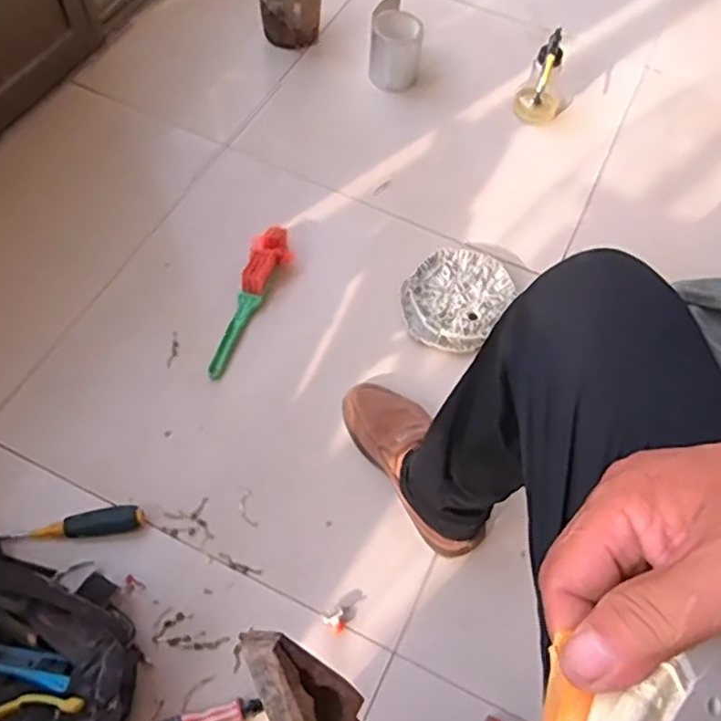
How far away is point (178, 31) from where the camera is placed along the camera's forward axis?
120.8cm

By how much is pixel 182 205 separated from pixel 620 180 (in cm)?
77.0

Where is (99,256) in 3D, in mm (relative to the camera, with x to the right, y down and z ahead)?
(-393, -156, 1012)

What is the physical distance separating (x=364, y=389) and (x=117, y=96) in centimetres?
72.1

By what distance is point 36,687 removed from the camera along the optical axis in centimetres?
68.3

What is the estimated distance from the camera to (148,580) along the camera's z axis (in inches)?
30.77

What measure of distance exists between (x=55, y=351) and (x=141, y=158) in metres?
0.37

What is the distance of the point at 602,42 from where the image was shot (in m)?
1.43

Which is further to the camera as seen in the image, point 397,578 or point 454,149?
point 454,149

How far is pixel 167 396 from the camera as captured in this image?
895mm

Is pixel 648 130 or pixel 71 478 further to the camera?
pixel 648 130

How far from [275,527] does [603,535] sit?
0.65 metres

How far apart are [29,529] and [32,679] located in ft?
0.57

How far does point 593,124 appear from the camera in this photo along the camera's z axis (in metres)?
1.25

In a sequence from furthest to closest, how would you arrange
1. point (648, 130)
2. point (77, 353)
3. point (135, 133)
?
point (648, 130)
point (135, 133)
point (77, 353)

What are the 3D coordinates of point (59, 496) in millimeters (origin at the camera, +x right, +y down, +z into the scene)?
(-369, 167, 821)

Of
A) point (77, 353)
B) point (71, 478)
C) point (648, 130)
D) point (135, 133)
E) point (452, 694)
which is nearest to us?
point (452, 694)

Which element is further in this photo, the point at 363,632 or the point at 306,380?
the point at 306,380

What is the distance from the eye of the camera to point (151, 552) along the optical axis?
79.6cm

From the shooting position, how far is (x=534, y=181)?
114.9cm

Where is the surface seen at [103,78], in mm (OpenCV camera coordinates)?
(-446, -489, 1166)

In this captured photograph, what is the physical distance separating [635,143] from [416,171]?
1.462ft

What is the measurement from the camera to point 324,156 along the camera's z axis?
44.65 inches
